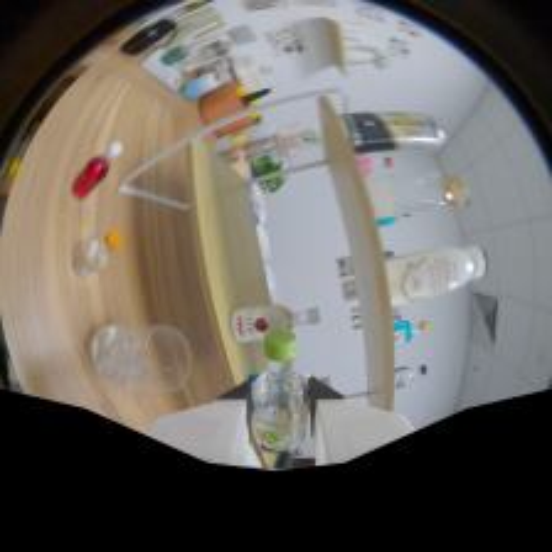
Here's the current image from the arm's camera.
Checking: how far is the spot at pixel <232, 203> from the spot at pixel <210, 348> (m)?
About 0.309 m.
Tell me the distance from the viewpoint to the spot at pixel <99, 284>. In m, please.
Roughly 0.214 m.
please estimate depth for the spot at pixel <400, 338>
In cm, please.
That's 27.9 cm.
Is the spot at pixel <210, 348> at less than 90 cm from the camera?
Yep
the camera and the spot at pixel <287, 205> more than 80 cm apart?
Yep
